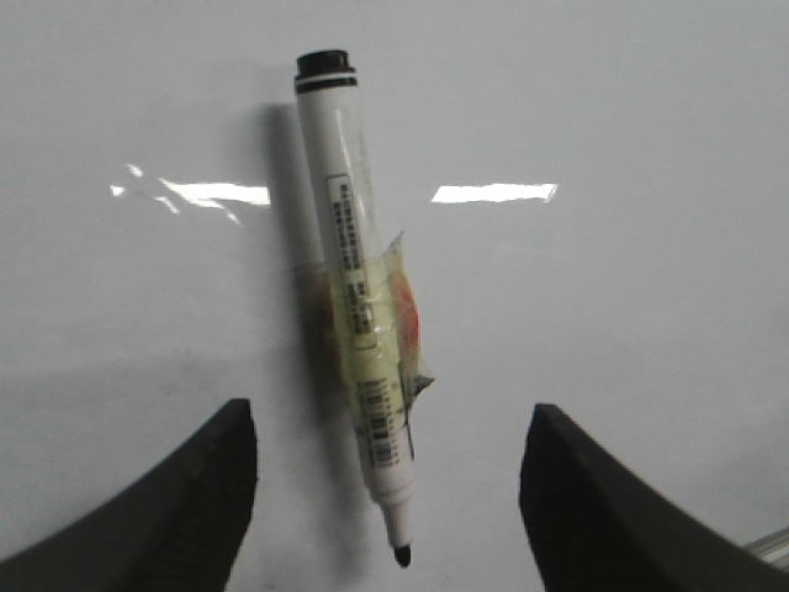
Would a ruler show the marker near (327,93) as wider than 30mm? No.
In the real world, how long is the marker near (327,93) (mm)? Approx. 141mm.
What distance separates the marker near (327,93) from the camera (mm)? Approx. 148mm.
